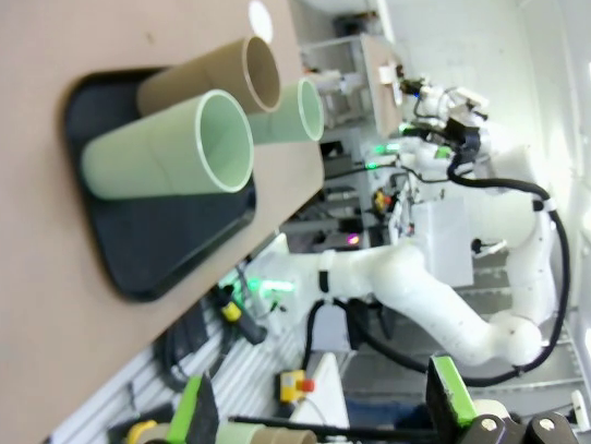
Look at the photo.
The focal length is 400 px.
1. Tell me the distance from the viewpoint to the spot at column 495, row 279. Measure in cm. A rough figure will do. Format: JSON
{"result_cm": 457}
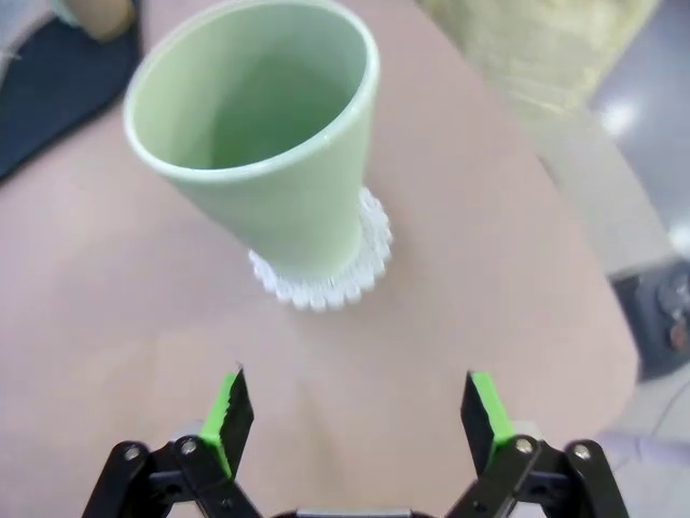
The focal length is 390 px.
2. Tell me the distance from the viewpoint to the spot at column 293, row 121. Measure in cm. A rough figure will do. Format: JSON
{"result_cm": 19}
